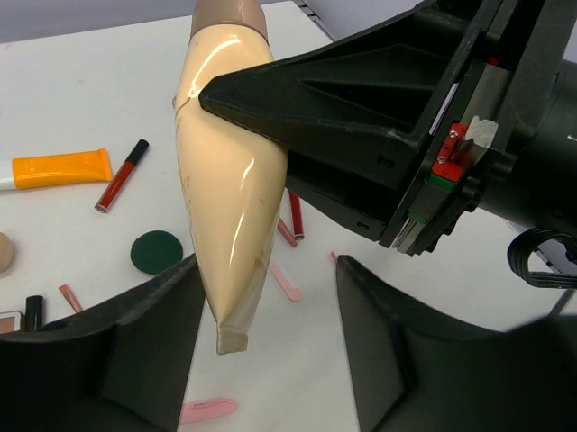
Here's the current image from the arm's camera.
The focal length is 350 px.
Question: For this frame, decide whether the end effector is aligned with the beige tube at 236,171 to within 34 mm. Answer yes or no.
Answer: no

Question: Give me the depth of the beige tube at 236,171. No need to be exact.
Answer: 112 mm

